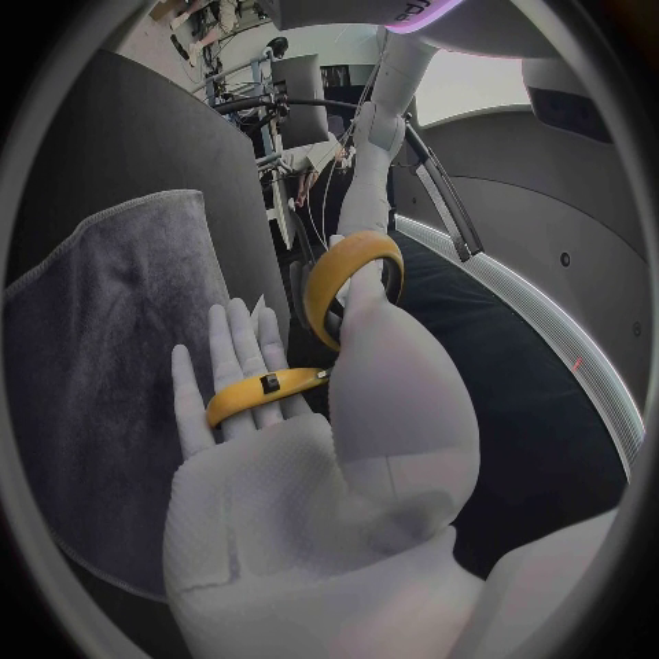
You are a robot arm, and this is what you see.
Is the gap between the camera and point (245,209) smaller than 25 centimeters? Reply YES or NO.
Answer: NO
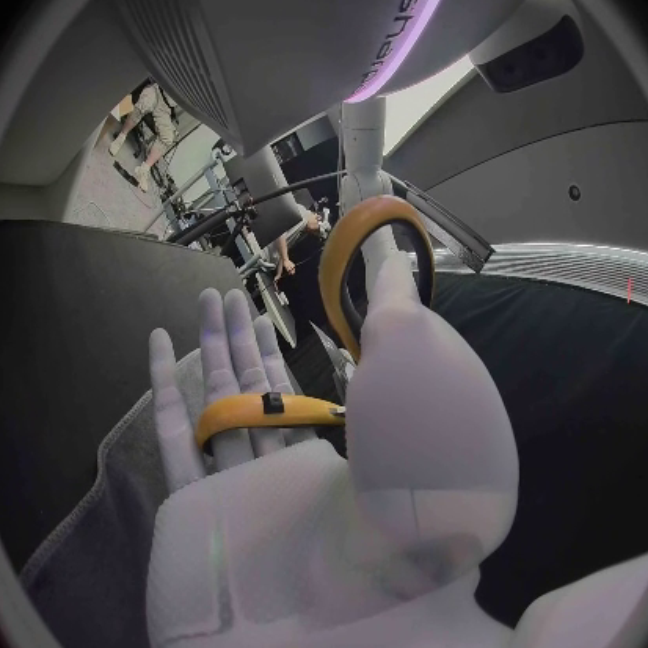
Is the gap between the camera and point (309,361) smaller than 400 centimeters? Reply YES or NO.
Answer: YES
